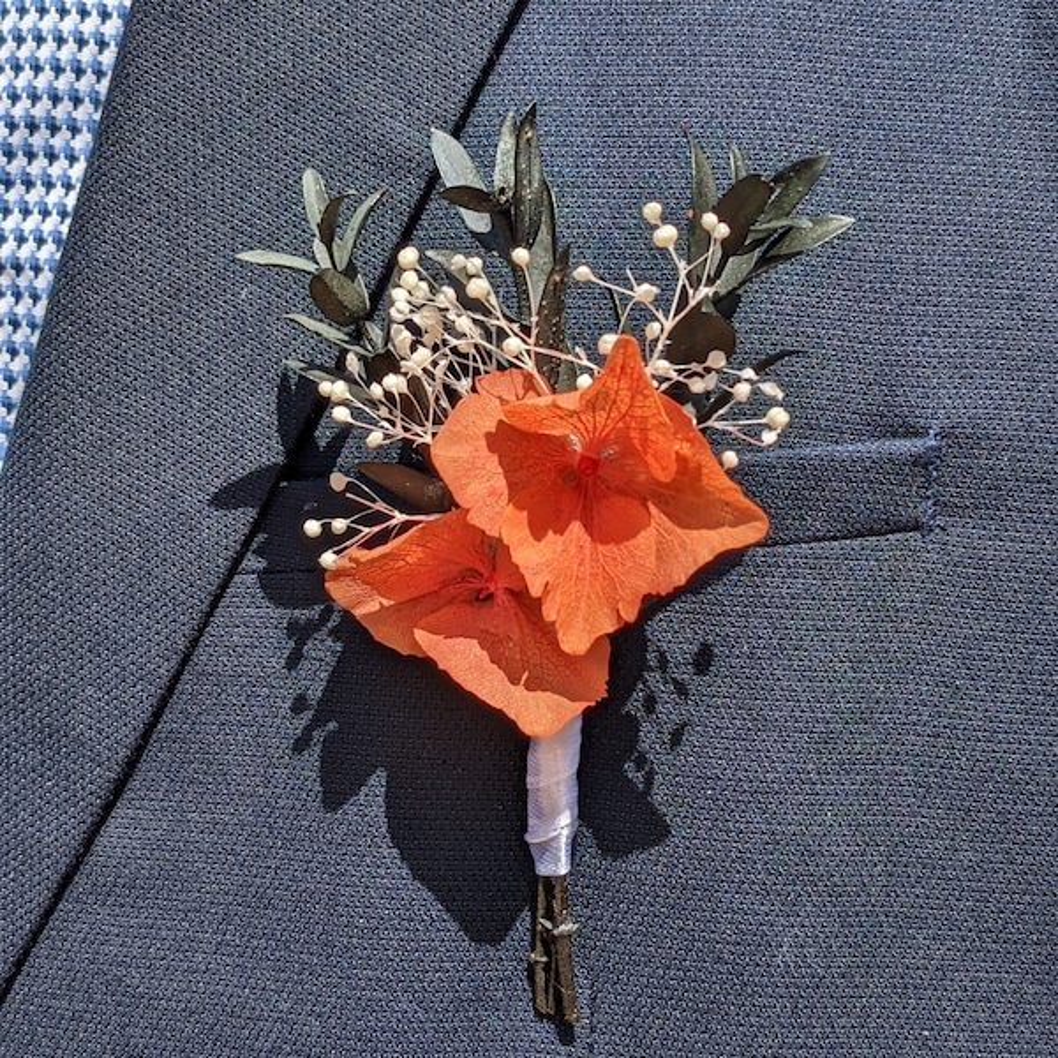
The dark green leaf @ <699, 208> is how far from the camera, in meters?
about 0.286 m
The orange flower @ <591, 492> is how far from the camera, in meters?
about 0.264 m
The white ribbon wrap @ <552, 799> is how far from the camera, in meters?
about 0.302 m
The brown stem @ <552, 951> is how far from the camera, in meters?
about 0.309 m
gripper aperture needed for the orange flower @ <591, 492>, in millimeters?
about 43 mm
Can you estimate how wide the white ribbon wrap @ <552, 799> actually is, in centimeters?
about 0.8 cm
